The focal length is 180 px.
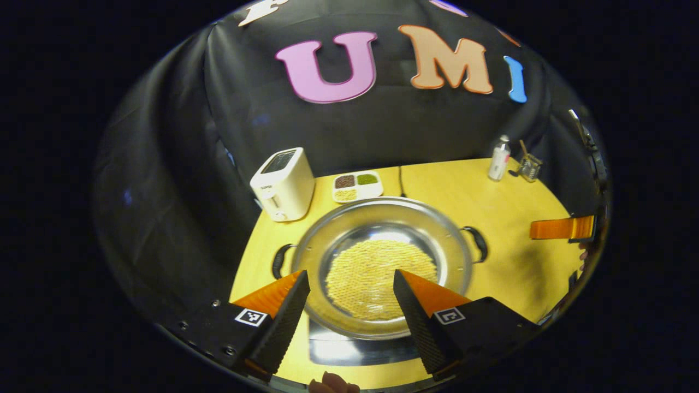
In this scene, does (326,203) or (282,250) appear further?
(326,203)

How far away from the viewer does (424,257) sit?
0.930 ft

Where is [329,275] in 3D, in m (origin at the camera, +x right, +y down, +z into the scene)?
(-0.038, 0.157, 0.289)

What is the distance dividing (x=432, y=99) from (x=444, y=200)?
0.360 metres

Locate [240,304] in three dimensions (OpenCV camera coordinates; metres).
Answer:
(-0.063, 0.068, 0.068)

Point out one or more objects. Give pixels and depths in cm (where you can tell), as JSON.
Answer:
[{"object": "black cable", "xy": [401, 185]}, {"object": "black induction cooktop", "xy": [354, 351]}, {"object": "white toaster", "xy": [283, 183], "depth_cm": 39.4}, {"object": "steel pot", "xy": [381, 215], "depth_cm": 34.5}]

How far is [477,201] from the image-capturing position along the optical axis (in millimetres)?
410

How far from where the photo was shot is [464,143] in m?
0.531

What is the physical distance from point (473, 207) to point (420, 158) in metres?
0.289

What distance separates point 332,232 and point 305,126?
1.265 feet

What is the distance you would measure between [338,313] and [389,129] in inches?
22.02

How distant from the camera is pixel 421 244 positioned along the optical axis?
303mm

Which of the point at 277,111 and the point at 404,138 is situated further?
the point at 404,138

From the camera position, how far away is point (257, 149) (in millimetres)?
539

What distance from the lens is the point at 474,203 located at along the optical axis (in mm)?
407

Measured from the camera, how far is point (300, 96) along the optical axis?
0.417 metres

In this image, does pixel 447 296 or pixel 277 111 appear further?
pixel 277 111

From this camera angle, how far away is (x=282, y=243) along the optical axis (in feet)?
1.366
